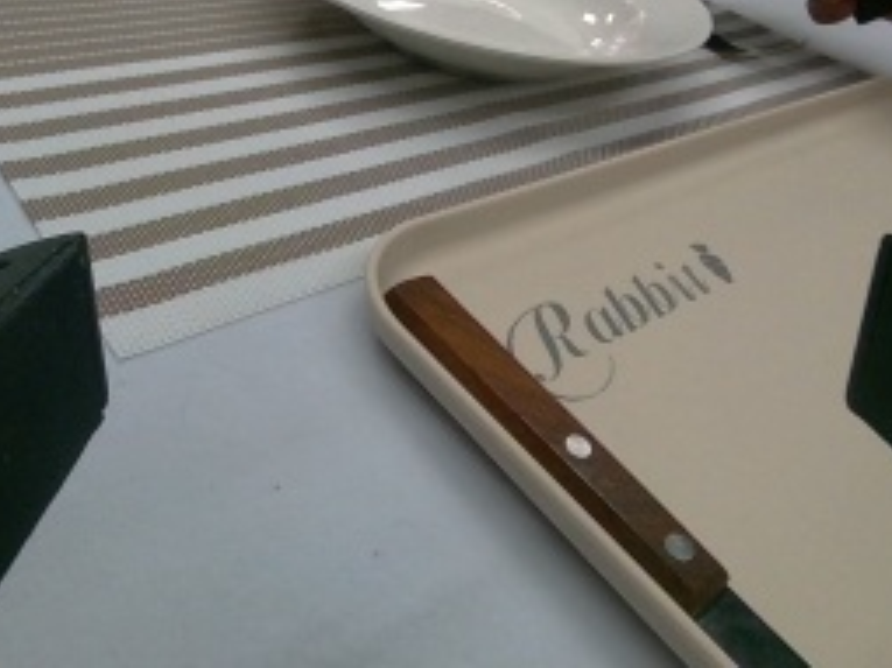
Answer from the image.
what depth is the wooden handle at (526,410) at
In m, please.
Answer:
Roughly 0.168 metres from the viewpoint.
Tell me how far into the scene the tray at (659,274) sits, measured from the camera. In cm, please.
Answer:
It's roughly 24.0 centimetres from the lens.
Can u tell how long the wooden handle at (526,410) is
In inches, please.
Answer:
Somewhere around 3.8 inches.
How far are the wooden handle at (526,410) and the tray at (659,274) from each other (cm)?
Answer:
Straight line: 9.5 centimetres.
